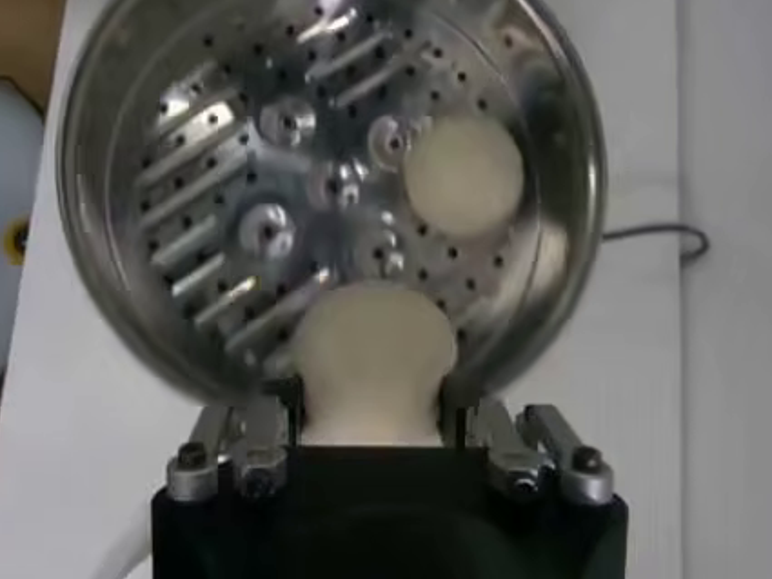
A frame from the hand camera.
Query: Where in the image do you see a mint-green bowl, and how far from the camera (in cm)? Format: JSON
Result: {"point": null, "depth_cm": null}
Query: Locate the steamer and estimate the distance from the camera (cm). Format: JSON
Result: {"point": [144, 113], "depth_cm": 37.9}
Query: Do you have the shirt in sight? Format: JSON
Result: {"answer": false}
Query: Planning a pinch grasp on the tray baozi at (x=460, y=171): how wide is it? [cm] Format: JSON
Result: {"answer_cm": 7.3}
